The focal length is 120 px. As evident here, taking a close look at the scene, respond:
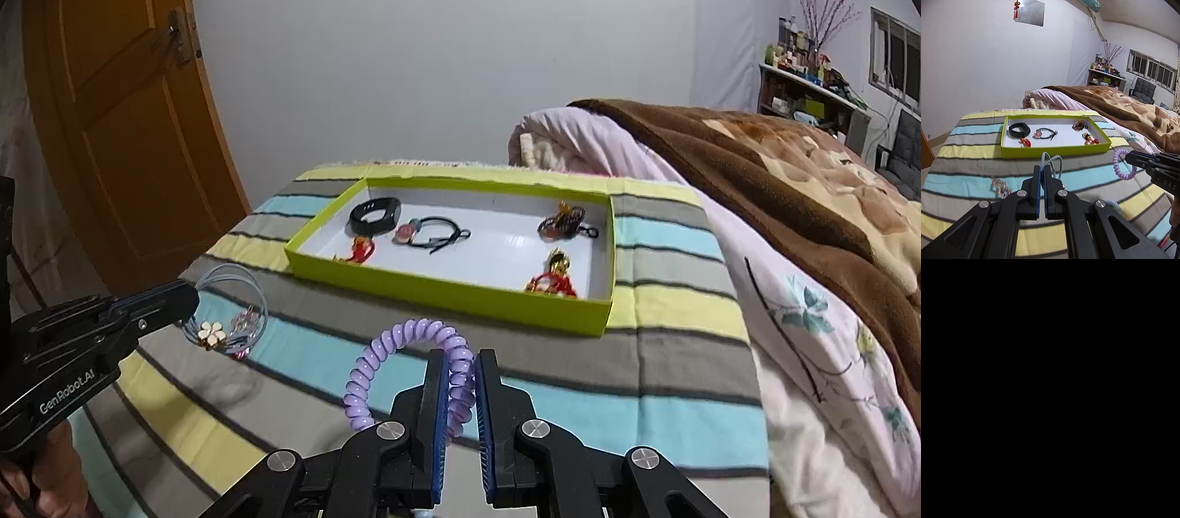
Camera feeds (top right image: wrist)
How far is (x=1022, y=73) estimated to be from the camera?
1299 millimetres

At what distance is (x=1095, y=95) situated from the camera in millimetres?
825

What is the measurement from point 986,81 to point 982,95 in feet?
0.521

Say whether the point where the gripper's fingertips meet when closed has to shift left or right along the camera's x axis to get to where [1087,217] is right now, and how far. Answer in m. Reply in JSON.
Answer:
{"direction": "right", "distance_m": 0.034}

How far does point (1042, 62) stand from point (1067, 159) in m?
1.485

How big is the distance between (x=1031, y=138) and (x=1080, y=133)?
6.27 inches

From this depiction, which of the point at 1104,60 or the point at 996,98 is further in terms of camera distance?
the point at 1104,60

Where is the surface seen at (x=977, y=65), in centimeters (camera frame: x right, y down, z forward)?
(-67.7, -62.8, 89.8)

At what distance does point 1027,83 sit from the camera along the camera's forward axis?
1.414 m

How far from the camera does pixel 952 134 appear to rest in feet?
0.950

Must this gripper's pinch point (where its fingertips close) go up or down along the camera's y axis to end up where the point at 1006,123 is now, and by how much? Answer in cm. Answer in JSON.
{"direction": "up", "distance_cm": 6.2}

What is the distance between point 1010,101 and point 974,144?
1191mm

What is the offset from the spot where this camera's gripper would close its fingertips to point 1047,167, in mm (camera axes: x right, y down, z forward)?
(8, -7, -16)

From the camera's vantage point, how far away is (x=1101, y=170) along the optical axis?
25.8cm

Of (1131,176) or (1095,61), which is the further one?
(1095,61)

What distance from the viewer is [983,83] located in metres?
1.033

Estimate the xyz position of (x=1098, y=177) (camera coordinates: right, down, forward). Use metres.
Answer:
(0.108, 0.103, 0.240)

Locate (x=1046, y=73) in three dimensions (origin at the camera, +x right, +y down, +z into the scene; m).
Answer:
(-0.050, -0.764, 1.538)

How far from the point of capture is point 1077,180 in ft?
0.749

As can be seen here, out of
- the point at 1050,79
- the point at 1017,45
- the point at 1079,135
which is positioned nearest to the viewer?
the point at 1079,135

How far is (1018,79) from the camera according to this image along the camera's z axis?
130.5 centimetres

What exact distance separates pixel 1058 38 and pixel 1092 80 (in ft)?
3.829

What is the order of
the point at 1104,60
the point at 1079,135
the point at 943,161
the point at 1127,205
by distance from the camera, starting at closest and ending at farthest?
the point at 1127,205, the point at 943,161, the point at 1079,135, the point at 1104,60

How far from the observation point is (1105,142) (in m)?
0.295

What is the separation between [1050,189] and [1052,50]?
1.735m

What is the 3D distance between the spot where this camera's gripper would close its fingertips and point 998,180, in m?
0.124

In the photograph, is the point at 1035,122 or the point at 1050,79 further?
the point at 1050,79
